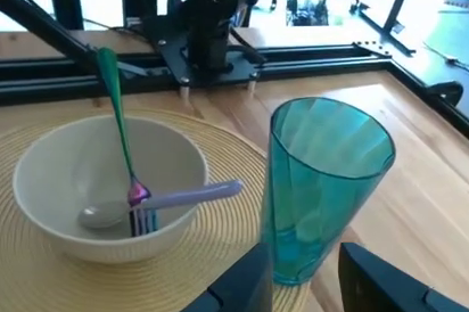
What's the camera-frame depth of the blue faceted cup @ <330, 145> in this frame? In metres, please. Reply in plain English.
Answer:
The z-distance from the camera to the blue faceted cup @ <330, 145> is 0.301 metres.
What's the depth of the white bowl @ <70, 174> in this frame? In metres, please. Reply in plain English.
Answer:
The z-distance from the camera to the white bowl @ <70, 174> is 0.340 metres.
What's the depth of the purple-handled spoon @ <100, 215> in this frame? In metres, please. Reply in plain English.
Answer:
The z-distance from the camera to the purple-handled spoon @ <100, 215> is 0.334 metres.
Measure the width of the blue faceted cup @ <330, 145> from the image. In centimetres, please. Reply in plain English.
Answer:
The real width of the blue faceted cup @ <330, 145> is roughly 7.4 centimetres.
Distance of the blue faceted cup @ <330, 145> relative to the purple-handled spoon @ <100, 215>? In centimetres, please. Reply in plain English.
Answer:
Between the purple-handled spoon @ <100, 215> and the blue faceted cup @ <330, 145>, the distance is 21.5 centimetres.
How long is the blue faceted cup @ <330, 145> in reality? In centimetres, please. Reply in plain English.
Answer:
The physical length of the blue faceted cup @ <330, 145> comes to roughly 14.0 centimetres.
